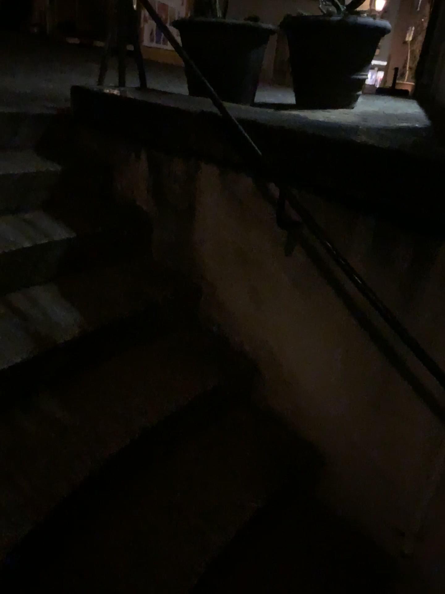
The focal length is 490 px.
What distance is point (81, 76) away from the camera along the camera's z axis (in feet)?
13.5

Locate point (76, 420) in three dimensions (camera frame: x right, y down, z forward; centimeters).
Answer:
(-41, 37, 140)

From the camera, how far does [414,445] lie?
4.55 ft

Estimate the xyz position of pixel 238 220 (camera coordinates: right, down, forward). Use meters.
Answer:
(0.06, -0.24, 1.69)

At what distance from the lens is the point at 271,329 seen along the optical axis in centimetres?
169

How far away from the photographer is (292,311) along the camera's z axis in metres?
1.60

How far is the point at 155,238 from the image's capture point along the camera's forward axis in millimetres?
2074

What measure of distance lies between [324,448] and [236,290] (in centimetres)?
61

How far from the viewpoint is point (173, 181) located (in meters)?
1.91

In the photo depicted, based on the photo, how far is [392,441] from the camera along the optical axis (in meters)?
1.44

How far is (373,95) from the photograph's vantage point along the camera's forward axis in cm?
338

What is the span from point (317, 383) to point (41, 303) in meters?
0.94

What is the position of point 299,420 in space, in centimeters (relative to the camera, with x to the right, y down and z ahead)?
(27, 45, 170)

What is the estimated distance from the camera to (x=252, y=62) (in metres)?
2.34
